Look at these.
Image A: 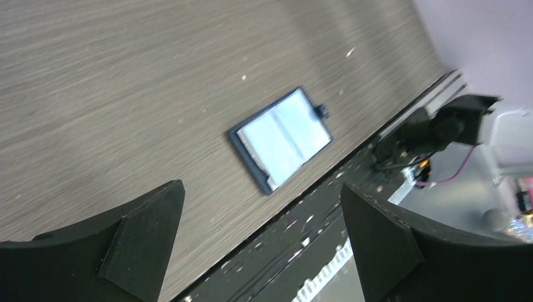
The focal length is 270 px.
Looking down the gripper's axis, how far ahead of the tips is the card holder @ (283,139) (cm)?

18.5 cm

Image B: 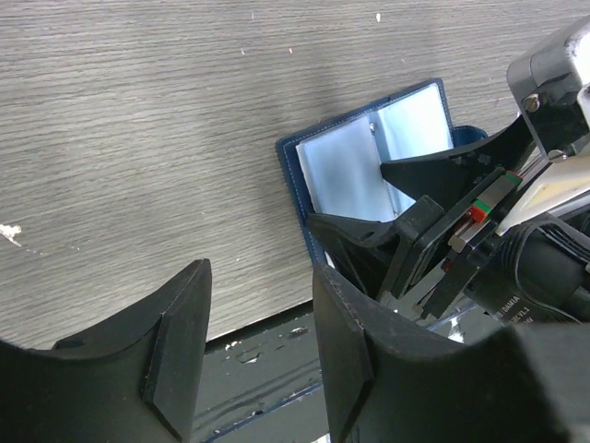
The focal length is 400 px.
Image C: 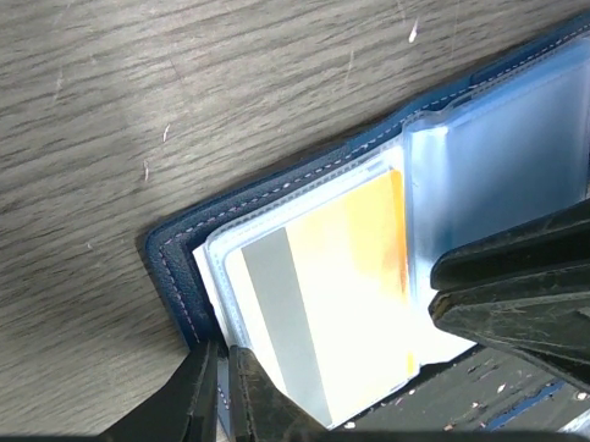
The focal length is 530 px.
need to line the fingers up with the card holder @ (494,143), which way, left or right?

right

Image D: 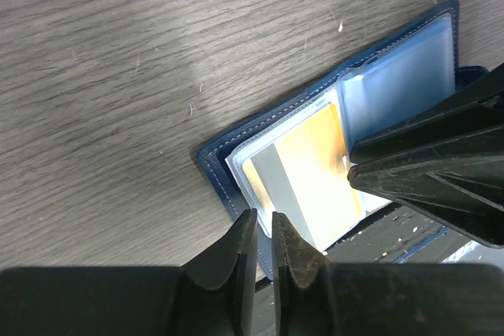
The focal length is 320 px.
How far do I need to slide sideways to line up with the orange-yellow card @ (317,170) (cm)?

right: 2.9 cm

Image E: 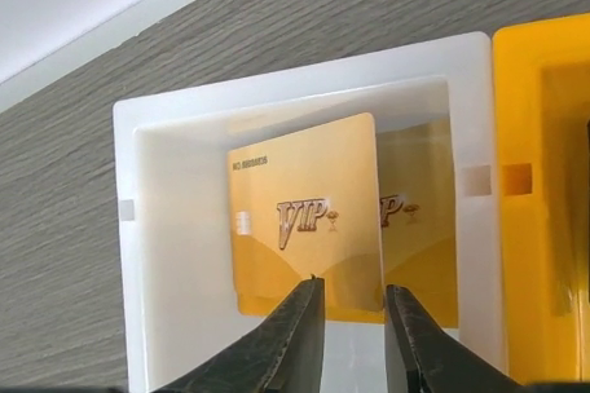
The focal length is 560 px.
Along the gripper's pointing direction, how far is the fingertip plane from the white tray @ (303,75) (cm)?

4.9 cm

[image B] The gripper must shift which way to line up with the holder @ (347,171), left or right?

right

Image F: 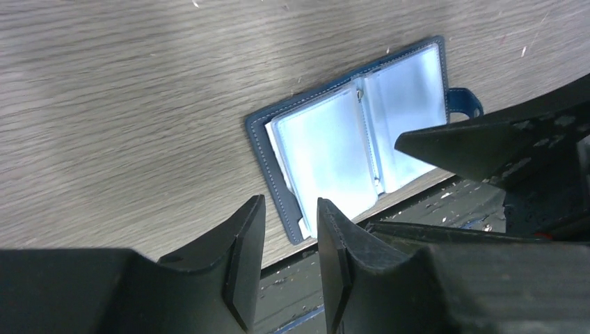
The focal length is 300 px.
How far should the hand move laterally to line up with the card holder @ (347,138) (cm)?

right: 3.9 cm

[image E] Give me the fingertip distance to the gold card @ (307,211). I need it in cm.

3.1 cm

